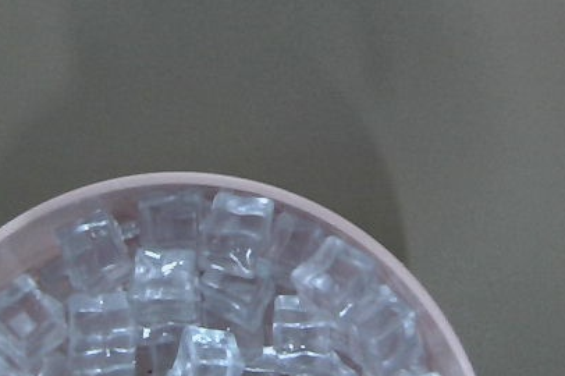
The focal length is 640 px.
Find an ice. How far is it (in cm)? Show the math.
Pixel: (95, 254)
Opposite edges: (66, 264), (125, 243)
Apparent size = √((125 − 66)² + (264 − 243)²) = 63 px
True size ≈ 2.5 cm
Depth = focal length × true size / apparent size = 640 × 2.5 / 63 = 25.4 cm
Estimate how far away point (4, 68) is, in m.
0.30
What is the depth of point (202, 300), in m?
0.24
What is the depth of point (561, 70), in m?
0.30
